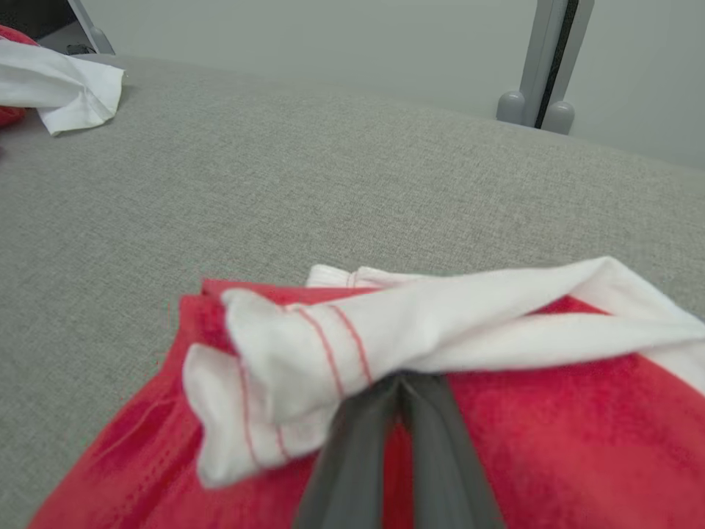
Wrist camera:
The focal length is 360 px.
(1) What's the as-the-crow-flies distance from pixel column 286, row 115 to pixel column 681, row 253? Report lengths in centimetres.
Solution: 26.1 cm.
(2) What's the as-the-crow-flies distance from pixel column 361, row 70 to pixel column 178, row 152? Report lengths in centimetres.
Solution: 49.8 cm.
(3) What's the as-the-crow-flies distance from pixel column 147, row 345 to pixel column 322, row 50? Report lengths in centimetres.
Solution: 65.9 cm.
